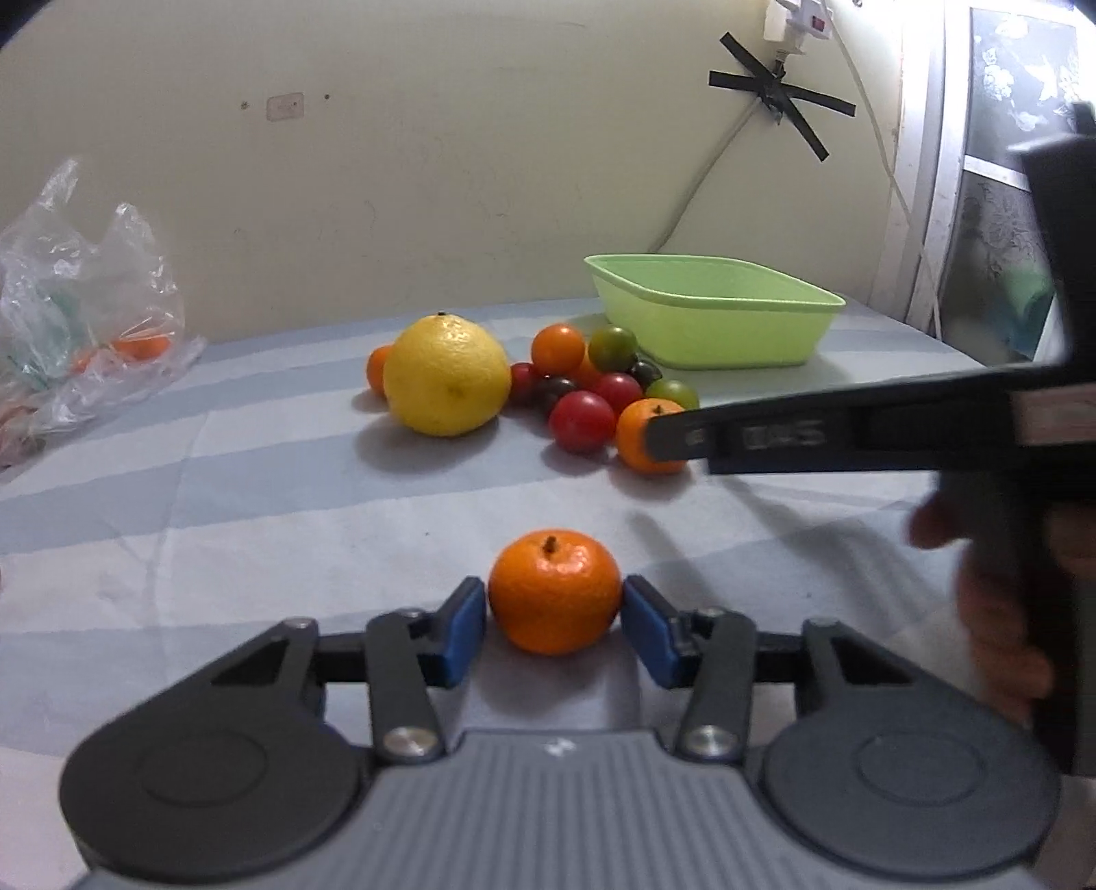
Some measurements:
Measured from the camera, is the large yellow lemon closer or farther than the lone mandarin?
Options: closer | farther

farther

Compared with 1.1in, is the lone mandarin wider?
Options: Yes | No

Yes

Looking at the frame, which way is the large yellow lemon from the lone mandarin, up or down?
Options: up | down

up

